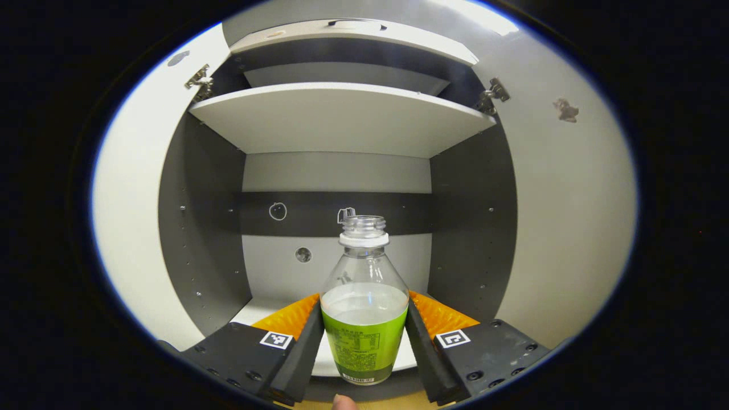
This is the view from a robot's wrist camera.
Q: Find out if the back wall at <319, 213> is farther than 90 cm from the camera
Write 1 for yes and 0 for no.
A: 0
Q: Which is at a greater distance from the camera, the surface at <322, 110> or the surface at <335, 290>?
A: the surface at <322, 110>
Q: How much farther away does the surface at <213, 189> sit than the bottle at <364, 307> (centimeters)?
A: 16.3 cm
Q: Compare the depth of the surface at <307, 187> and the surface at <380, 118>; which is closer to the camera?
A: the surface at <380, 118>
